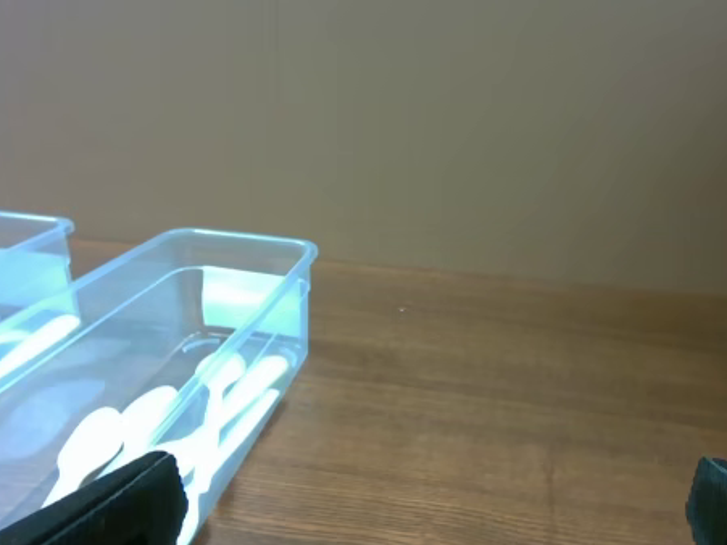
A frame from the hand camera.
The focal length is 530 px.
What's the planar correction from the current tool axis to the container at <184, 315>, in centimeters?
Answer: left: 22.1 cm; down: 13.8 cm
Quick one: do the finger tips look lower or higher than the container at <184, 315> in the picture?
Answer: lower
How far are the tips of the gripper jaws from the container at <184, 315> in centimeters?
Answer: 42.0 cm
